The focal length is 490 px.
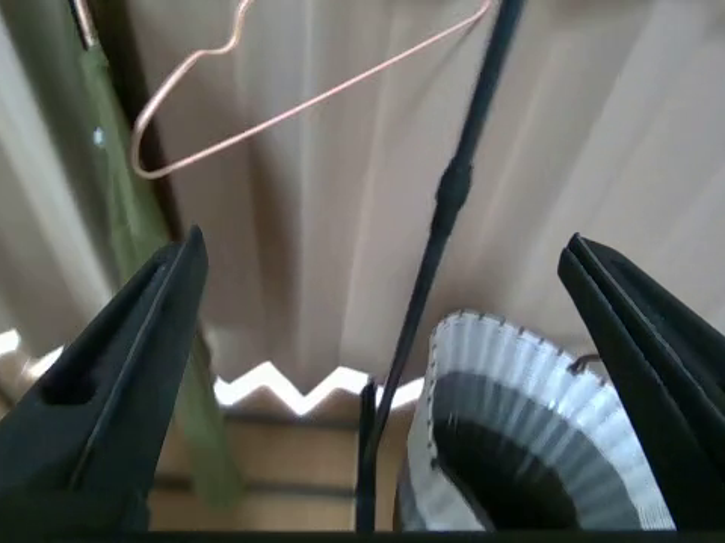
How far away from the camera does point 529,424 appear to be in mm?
969

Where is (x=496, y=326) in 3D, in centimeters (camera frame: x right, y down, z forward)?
(24.4, 10.0, 89.2)

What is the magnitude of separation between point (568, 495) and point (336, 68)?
0.869m

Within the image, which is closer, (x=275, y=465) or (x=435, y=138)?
(x=435, y=138)

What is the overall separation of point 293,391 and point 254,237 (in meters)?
0.463

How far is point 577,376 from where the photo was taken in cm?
85.0

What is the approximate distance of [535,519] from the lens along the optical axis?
95.3 centimetres

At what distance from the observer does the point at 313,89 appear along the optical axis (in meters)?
0.654

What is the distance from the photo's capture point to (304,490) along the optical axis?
3.335ft

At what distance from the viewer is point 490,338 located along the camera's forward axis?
2.992ft

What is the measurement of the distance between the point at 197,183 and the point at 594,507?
882 millimetres

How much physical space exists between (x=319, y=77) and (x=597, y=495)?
837mm

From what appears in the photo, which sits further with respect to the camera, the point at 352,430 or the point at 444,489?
the point at 352,430

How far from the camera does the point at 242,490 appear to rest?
1.002 metres

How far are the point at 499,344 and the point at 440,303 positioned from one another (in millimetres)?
132

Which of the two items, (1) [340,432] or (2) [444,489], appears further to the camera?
(1) [340,432]

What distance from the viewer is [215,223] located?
0.811 metres

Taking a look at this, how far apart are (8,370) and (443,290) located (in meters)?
0.992

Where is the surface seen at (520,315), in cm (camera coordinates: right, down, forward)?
(30.1, 8.5, 93.4)

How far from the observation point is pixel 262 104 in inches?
26.27

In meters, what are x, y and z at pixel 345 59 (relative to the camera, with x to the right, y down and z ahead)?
(-0.022, -0.274, 0.628)
